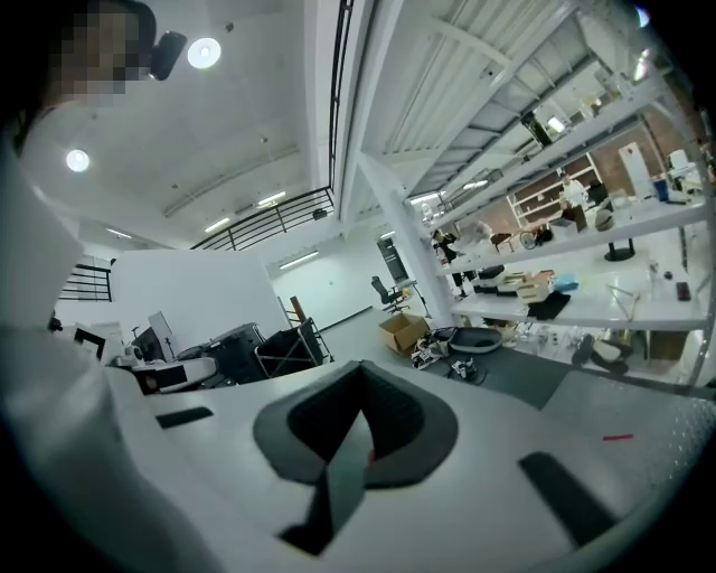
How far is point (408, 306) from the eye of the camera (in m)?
4.795

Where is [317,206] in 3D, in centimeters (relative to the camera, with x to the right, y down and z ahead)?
(-125.5, -203.1, 441.9)

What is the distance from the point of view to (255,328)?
1.802 meters

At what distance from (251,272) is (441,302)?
257.4 cm

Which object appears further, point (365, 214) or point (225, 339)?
point (365, 214)

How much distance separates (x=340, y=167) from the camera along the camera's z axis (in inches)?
88.61

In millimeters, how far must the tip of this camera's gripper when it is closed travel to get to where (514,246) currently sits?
1228

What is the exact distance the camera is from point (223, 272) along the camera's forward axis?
79.27 inches

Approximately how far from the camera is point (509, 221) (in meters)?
4.374

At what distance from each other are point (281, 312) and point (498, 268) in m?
2.785

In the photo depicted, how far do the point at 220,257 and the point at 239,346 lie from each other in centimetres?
142.4

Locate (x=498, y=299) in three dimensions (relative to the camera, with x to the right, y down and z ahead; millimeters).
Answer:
(1206, 177, 1264)

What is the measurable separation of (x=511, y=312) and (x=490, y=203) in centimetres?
99.3

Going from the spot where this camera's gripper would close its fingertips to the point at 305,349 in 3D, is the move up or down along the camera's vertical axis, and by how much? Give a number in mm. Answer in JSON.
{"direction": "down", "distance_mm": 609}

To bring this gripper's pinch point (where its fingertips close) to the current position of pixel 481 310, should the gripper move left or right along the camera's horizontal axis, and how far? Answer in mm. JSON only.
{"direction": "right", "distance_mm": 1027}

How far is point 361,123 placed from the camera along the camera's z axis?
4.476ft

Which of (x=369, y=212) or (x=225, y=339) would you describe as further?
(x=369, y=212)

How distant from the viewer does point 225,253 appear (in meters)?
2.099

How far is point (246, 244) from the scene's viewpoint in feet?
12.788

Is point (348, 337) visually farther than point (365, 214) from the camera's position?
No

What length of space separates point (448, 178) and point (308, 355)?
2.301 metres

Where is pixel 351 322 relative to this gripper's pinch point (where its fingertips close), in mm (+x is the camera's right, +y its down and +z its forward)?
(-280, 1141, 4460)

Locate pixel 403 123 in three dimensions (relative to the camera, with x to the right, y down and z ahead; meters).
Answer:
(0.531, -2.022, 1.708)

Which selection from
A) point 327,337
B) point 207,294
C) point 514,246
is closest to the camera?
point 514,246

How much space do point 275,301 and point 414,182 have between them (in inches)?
92.49

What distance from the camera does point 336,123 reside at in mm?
2151

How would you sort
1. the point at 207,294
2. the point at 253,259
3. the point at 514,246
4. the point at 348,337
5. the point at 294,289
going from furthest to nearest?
the point at 294,289
the point at 348,337
the point at 253,259
the point at 207,294
the point at 514,246
